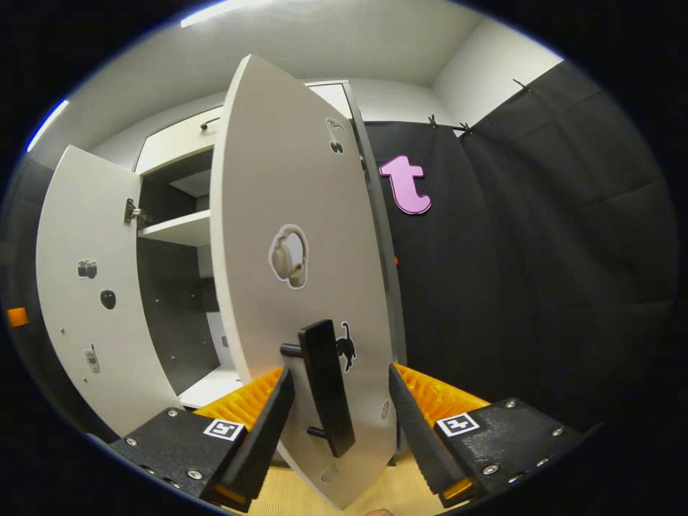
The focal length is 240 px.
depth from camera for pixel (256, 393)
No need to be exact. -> 101 millimeters
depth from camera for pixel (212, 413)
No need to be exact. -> 70 millimeters
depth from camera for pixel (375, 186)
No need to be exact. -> 354 millimeters
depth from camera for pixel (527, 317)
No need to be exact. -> 668 millimeters
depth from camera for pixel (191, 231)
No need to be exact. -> 439 millimeters
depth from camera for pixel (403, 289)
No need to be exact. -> 776 millimeters
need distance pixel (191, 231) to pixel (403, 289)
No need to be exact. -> 680 millimeters
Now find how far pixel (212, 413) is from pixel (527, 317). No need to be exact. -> 1011 millimeters
